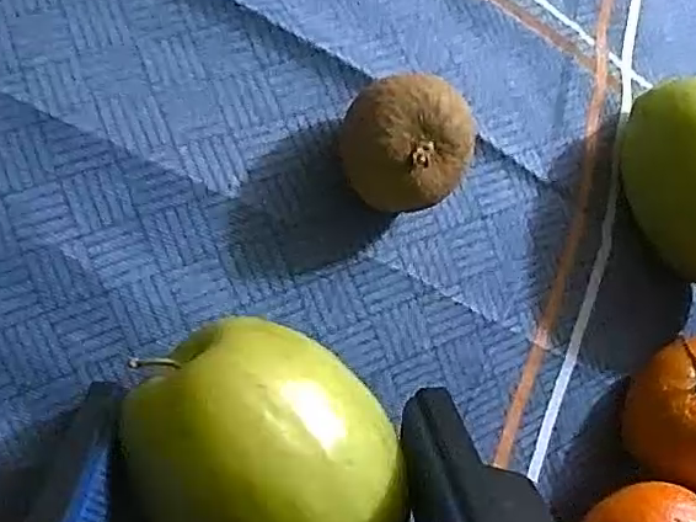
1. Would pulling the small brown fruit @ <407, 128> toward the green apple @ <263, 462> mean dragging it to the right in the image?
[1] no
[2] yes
1
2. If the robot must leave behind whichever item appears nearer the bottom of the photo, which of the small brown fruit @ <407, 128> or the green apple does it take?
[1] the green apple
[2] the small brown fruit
2
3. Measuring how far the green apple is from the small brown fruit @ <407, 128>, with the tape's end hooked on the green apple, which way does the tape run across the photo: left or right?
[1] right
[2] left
1
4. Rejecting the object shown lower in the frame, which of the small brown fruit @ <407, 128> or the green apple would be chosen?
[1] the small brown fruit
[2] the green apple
1
